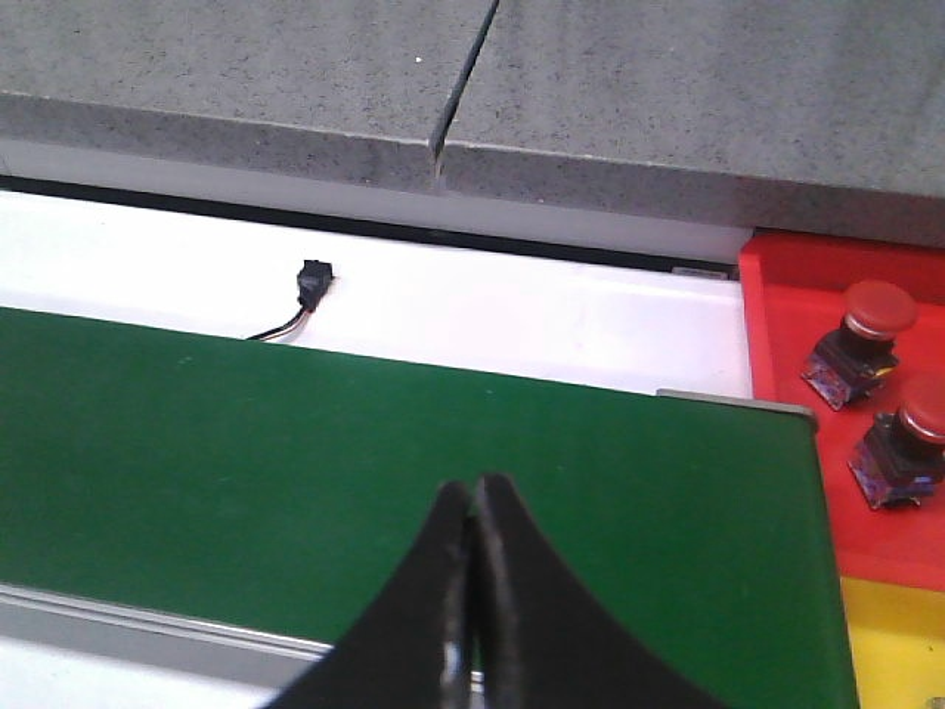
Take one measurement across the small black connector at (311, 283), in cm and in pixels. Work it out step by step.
Physical size ≈ 3.7 cm
Edge pixels: (300, 304), (324, 261)
Size in pixels = √((324 − 300)² + (304 − 261)²) = 49 px
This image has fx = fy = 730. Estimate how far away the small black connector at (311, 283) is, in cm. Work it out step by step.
Depth = focal length × physical size / size in pixels = 730 × 3.7 / 49 = 55.1 cm
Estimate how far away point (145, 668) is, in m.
0.350
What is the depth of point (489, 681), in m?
0.076
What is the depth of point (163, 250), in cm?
55.4
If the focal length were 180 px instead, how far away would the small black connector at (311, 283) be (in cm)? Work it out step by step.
Depth = focal length × physical size / size in pixels = 180 × 3.7 / 49 = 13.6 cm
